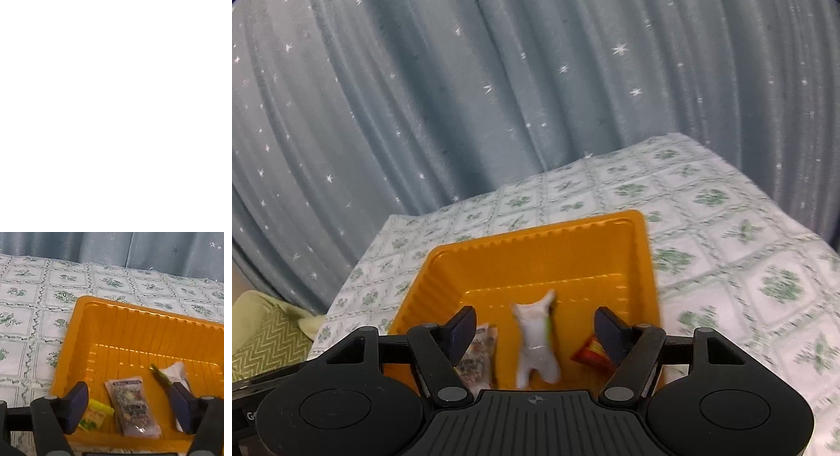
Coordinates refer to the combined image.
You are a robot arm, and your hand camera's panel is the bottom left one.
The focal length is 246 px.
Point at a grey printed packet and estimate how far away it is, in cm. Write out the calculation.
Position in the image: (133, 407)
Edge pixels: (115, 415), (148, 403)
Size in the image = √((148 - 115)² + (415 - 403)²) = 35 px
Real size ≈ 4.0 cm
Depth = focal length × real size / size in the image = 246 × 4.0 / 35 = 28.1 cm
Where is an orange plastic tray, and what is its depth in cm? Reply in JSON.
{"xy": [163, 323], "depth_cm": 35.5}
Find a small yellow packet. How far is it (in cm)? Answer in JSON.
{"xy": [96, 415], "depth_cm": 26.4}
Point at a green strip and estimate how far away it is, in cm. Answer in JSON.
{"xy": [160, 375], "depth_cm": 33.5}
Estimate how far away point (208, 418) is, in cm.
8.5
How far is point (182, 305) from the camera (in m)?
0.539
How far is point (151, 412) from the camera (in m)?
0.270
